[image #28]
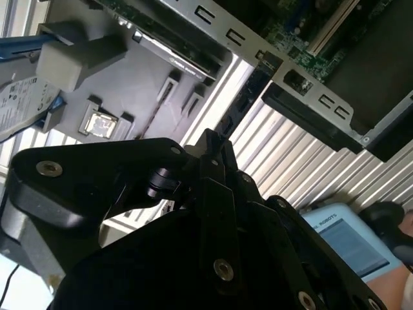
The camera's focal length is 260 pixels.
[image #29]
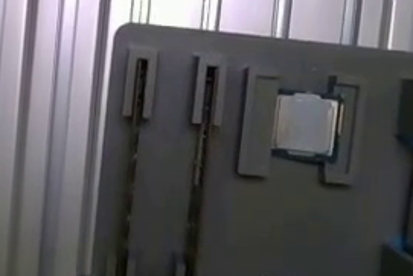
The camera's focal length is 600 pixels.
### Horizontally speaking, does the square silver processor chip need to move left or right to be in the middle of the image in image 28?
right

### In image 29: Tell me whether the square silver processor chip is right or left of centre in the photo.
right

